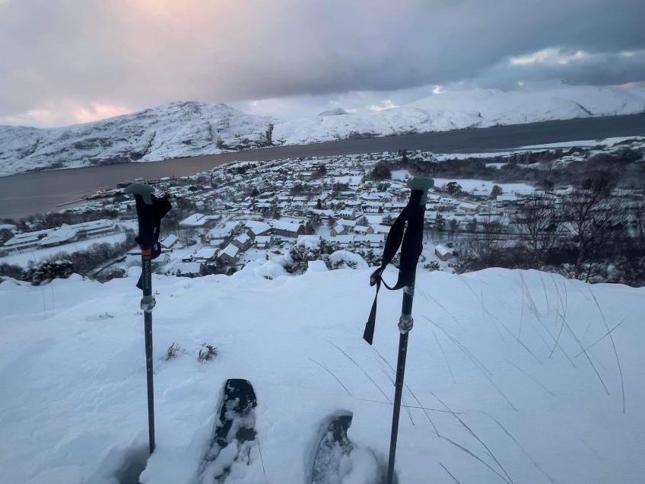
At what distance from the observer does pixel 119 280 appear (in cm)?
633

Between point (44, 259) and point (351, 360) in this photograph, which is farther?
point (44, 259)

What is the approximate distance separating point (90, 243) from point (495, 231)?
2601cm

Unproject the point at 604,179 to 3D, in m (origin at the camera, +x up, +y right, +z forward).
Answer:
(2.42, 10.93, 11.91)

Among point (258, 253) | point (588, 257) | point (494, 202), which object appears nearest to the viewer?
point (588, 257)

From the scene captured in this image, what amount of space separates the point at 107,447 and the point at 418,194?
2.11 m

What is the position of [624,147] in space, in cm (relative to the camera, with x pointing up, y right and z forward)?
(1126, 3578, 3645)

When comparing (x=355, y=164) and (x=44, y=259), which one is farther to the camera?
(x=355, y=164)

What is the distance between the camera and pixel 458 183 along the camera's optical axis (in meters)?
32.5

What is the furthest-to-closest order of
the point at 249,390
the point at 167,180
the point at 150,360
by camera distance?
the point at 167,180, the point at 249,390, the point at 150,360

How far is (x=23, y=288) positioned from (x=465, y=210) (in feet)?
83.9

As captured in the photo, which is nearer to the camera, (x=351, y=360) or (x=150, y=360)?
(x=150, y=360)

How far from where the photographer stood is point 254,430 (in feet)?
5.78

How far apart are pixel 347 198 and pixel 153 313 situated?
2749 centimetres

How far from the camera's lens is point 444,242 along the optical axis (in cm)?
1804

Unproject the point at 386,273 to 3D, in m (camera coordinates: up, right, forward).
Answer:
(-0.57, 1.17, 5.41)

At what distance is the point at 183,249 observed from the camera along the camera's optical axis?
1810cm

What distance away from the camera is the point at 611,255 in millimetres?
8851

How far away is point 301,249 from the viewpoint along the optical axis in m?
14.5

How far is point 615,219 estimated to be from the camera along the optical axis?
9823 millimetres

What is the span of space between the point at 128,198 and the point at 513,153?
60.1 meters

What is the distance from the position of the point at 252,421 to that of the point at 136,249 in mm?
20353

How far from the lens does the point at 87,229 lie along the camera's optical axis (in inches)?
883
